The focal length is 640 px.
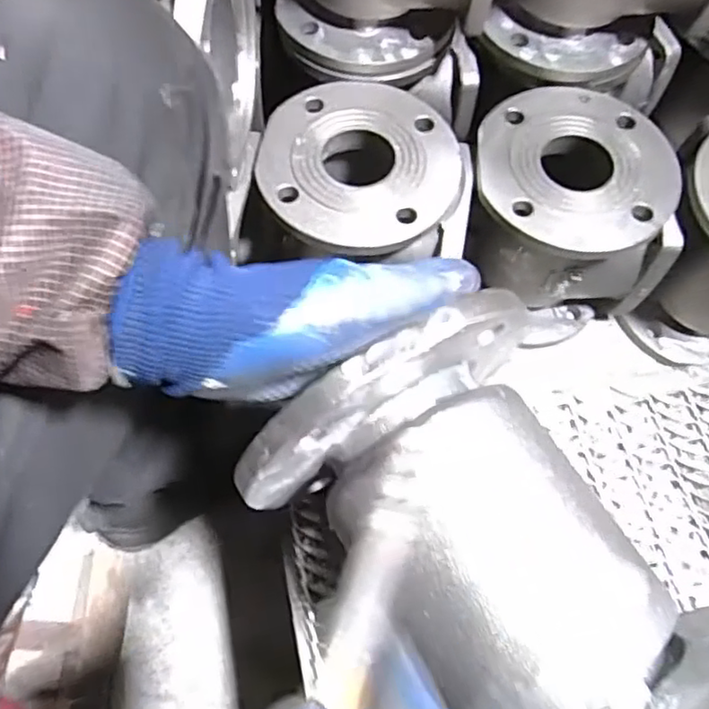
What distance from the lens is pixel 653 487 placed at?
1.476 feet

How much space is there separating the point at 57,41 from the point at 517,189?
0.385 metres

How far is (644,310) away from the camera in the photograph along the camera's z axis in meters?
0.704

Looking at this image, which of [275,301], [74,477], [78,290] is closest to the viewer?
[78,290]

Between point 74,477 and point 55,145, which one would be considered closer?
point 55,145

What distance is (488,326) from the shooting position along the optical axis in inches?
12.09

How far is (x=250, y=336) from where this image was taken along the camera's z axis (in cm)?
24.6

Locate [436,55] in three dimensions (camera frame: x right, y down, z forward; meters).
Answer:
(0.079, -0.288, 0.615)

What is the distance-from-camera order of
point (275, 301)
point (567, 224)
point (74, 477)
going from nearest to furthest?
point (275, 301) < point (74, 477) < point (567, 224)

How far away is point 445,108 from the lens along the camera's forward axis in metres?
0.669

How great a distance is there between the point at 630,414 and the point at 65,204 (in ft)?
1.312

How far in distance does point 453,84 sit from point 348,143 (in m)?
0.132

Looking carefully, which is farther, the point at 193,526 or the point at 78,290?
the point at 193,526

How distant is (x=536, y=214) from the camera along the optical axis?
1.786 feet

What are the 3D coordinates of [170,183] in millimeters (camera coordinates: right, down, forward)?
(-90, -84, 313)

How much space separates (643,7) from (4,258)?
56.1 cm

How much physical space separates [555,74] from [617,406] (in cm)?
32.2

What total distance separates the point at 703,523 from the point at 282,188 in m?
0.413

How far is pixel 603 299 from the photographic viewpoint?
679 millimetres

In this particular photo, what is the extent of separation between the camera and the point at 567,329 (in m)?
0.701

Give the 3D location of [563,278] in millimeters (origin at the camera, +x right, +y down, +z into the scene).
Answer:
(204, -74, 625)

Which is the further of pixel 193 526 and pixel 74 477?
pixel 193 526

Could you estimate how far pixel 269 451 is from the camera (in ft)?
0.943
